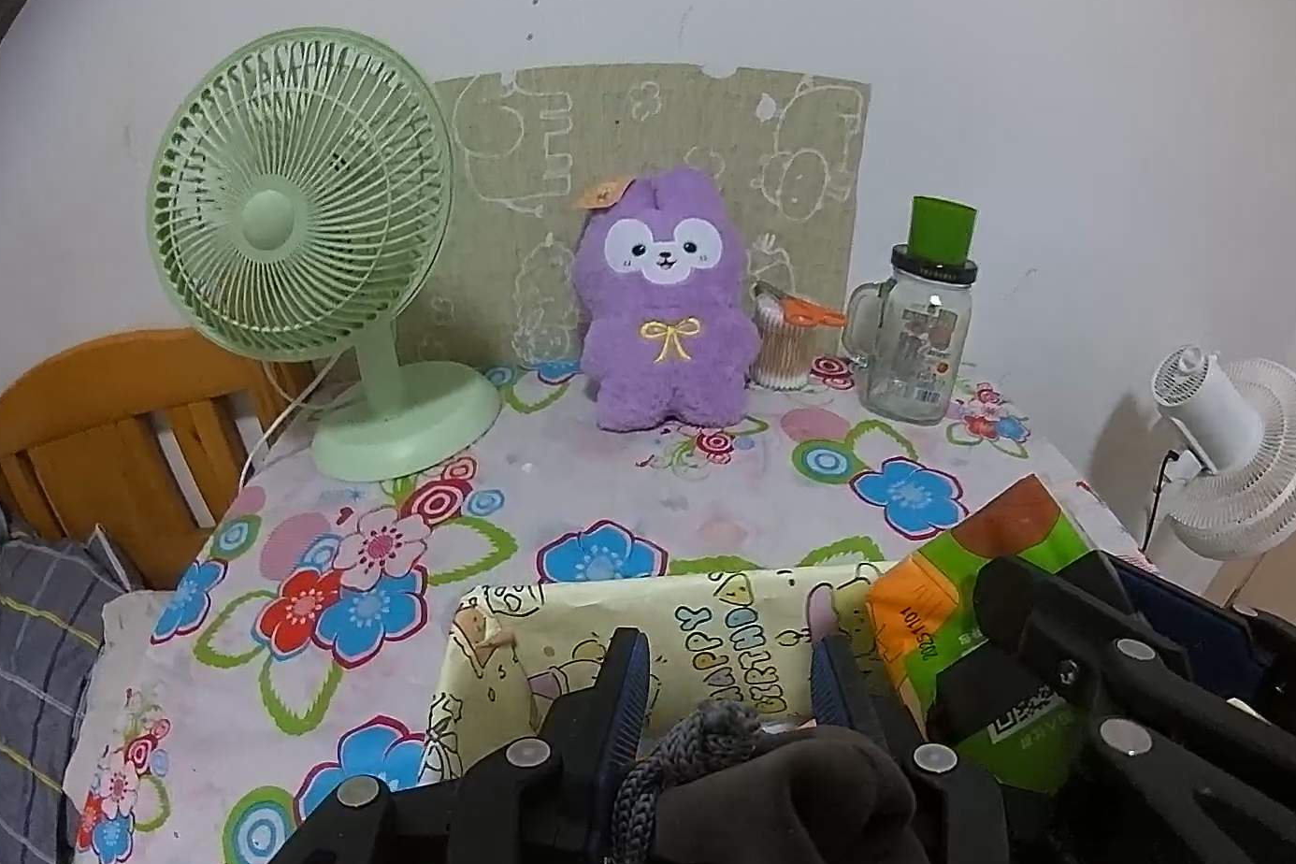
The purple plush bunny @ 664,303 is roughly 14 centimetres across.
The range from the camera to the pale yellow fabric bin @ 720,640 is 19 centimetres.
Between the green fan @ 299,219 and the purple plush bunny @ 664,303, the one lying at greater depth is the purple plush bunny.
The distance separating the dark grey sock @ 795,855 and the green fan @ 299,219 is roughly 35 centimetres.
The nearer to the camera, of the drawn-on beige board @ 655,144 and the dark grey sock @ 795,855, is the dark grey sock.
